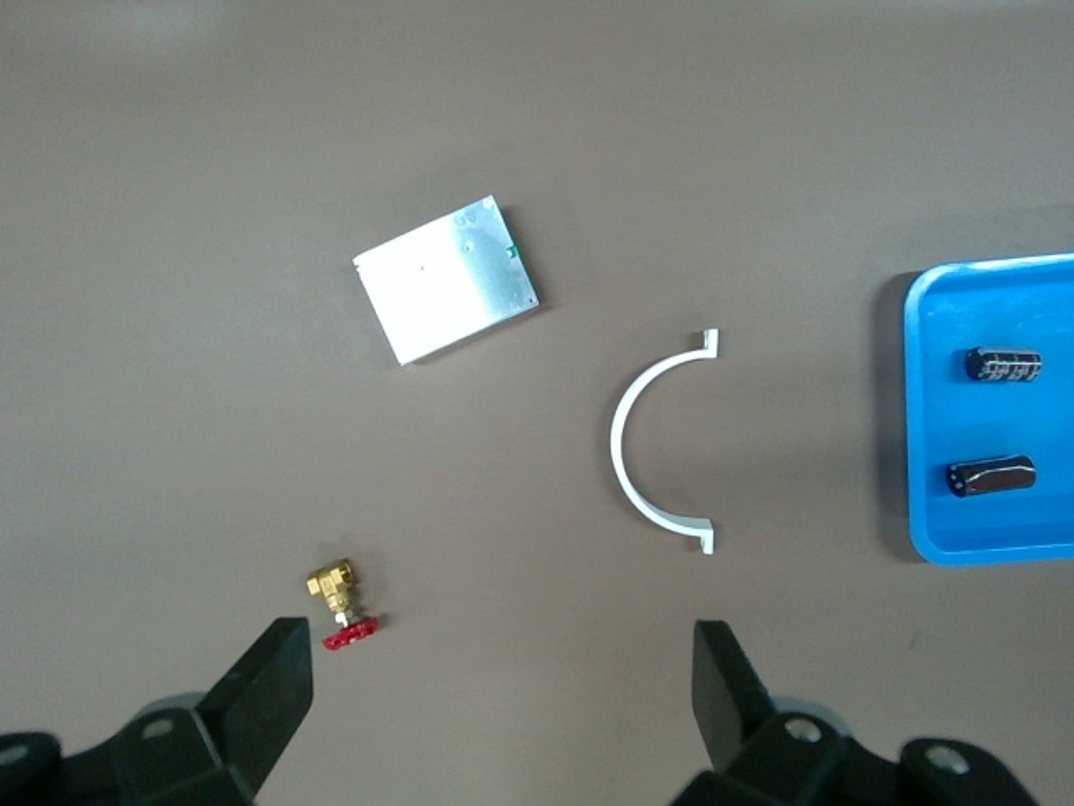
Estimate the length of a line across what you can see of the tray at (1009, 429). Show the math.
Physical size ≈ 26.2 cm
Edge pixels: (987, 261), (987, 563)
Size in pixels = 563 − 261 = 302 px
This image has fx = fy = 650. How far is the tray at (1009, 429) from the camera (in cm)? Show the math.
Distance = focal length × physical size / size in pixels = 650 × 26.2 / 302 = 56.4 cm
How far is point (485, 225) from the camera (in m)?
0.541
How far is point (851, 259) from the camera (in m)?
0.572
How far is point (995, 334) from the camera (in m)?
0.574
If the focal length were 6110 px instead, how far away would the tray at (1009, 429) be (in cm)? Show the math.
Distance = focal length × physical size / size in pixels = 6110 × 26.2 / 302 = 530.1 cm
